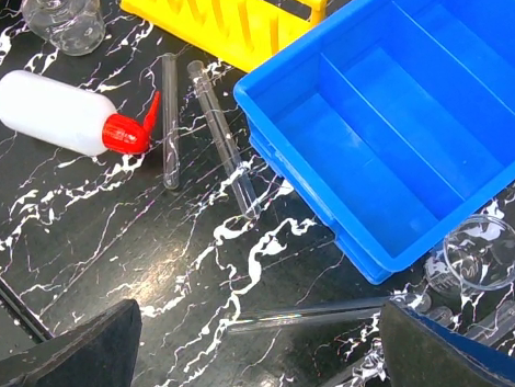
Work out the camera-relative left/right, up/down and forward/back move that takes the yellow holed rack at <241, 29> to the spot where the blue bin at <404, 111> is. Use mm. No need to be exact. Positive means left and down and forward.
-159, 75, 11
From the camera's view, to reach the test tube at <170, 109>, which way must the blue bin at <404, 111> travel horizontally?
left
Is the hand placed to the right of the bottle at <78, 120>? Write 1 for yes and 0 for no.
1
